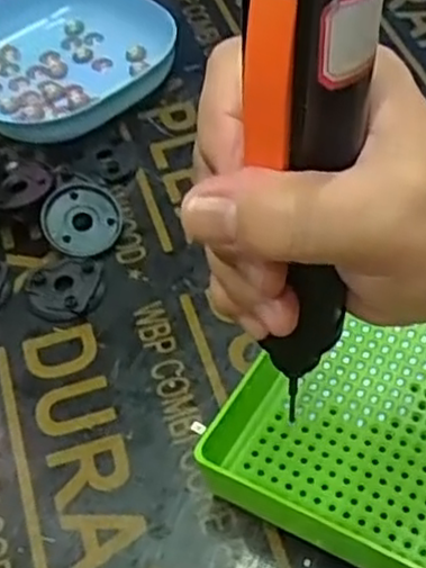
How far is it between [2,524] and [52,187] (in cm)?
19.6

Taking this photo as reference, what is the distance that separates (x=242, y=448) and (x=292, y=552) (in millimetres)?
52

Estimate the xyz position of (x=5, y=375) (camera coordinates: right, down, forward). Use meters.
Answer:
(-0.104, 0.046, 0.392)

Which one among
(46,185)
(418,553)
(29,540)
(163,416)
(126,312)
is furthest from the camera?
(46,185)

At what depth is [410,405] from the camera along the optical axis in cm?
34.1

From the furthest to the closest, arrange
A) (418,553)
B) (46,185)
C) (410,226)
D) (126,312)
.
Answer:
(46,185) → (126,312) → (418,553) → (410,226)

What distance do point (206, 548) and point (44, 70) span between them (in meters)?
0.358

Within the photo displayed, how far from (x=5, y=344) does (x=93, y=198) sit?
99 mm

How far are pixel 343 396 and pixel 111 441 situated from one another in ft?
0.363

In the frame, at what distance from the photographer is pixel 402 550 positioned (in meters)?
0.299

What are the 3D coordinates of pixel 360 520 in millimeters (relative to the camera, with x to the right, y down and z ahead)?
(62, 99, 309)

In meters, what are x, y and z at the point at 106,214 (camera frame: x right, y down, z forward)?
(-0.059, -0.038, 0.446)

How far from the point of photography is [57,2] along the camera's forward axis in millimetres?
572

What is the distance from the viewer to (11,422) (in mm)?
373

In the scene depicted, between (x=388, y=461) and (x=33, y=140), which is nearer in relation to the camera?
(x=388, y=461)

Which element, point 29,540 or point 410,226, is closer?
point 410,226

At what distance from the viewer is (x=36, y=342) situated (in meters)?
0.401

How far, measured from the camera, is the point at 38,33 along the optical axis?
56.8 centimetres

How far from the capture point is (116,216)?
0.446 m

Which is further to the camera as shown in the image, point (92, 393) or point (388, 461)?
point (92, 393)

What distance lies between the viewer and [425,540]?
0.985 ft

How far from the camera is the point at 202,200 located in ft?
0.680

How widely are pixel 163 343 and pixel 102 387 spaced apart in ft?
0.125
